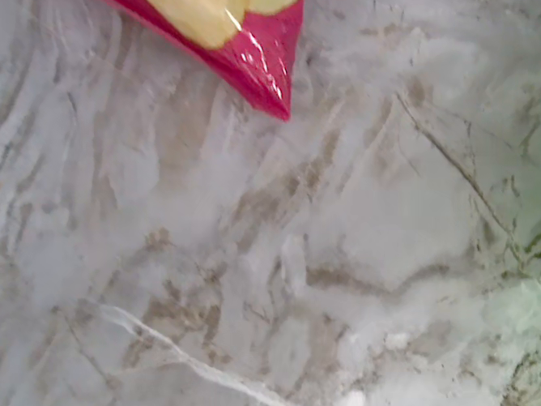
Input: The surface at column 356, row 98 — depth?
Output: around 29 centimeters
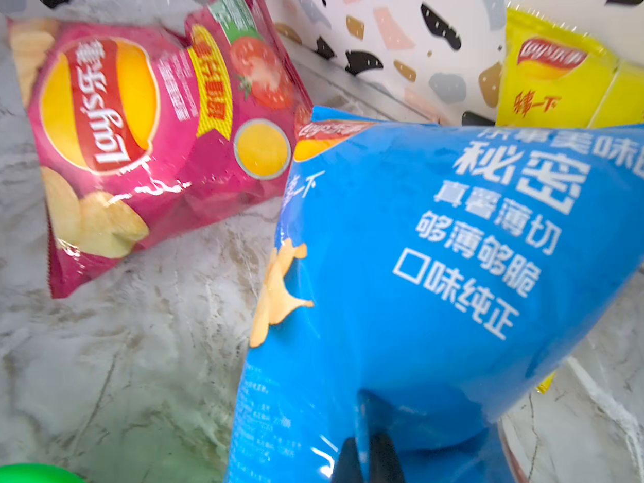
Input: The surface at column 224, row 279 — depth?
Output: around 32 centimeters
